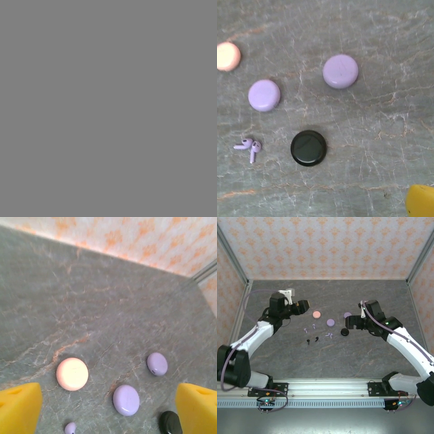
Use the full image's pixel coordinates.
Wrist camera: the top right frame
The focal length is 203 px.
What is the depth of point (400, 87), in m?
0.274
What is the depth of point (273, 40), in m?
0.339
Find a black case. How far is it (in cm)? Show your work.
Location: (308, 148)
Endpoints: (308, 129), (308, 166)
Size in the image = 166 - 129 = 37 px
Real size ≈ 4.8 cm
Depth = focal length × real size / size in the image = 203 × 4.8 / 37 = 26.3 cm
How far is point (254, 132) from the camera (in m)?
0.309
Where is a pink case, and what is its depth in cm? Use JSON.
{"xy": [226, 57], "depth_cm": 33.0}
